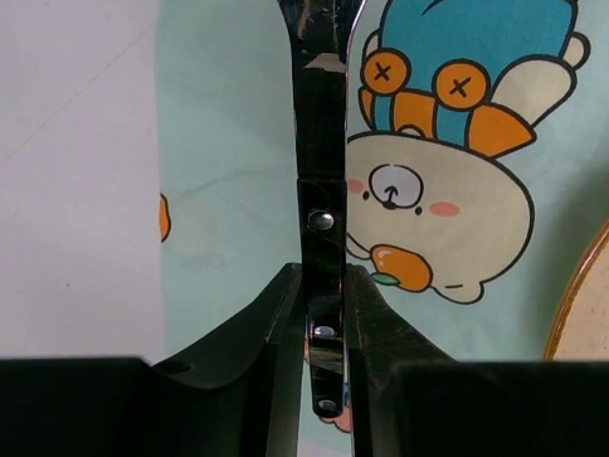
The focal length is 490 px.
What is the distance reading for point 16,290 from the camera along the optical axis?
0.30 m

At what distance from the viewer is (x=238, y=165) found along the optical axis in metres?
0.20

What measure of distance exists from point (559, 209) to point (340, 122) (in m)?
0.09

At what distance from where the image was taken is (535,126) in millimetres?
145

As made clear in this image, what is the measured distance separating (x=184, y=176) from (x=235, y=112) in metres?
0.04

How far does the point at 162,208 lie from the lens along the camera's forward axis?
22.5 centimetres

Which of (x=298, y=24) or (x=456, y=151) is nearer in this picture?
(x=298, y=24)

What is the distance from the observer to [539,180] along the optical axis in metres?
0.15

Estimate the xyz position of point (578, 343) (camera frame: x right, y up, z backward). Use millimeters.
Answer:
(95, -40, -163)

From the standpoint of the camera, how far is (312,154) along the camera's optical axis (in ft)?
0.37

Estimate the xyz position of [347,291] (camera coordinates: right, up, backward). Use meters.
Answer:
(0.011, -0.015, -0.118)

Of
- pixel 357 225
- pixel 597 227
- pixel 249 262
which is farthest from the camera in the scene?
pixel 249 262

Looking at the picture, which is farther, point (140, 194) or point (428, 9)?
point (140, 194)

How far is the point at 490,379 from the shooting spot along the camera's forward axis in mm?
32

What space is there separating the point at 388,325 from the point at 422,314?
0.358 feet

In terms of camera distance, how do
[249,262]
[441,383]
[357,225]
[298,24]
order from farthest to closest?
[249,262]
[357,225]
[298,24]
[441,383]

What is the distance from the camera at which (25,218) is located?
10.46 inches

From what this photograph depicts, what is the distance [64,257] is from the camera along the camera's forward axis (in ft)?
0.88

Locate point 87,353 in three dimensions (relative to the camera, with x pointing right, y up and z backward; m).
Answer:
(-0.129, -0.074, -0.303)

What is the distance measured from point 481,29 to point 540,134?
0.04 m

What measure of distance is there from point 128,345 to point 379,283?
0.526 feet

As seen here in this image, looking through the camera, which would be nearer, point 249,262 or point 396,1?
point 396,1
